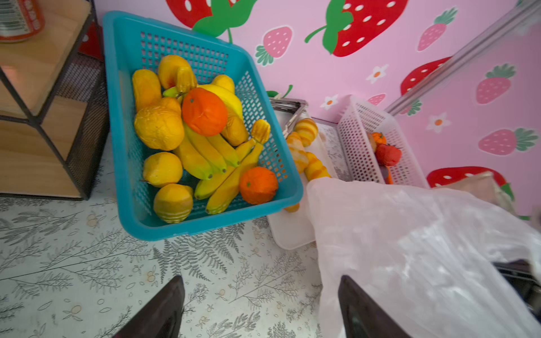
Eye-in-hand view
> State the lateral offset of the blue basket at (139,39) with respect to the gripper tips.
21.2 centimeters left
> Gripper pointing at the small orange at (258,186) with under 5 centimeters of offset from its axis?
no
> What vertical offset, in the gripper frame, lies between the blue basket at (139,39) and the gripper's approach axis?
14.2 centimeters up
> From the tips of the fingers, how far is it to the yellow banana at (196,164)?
25.3 centimeters
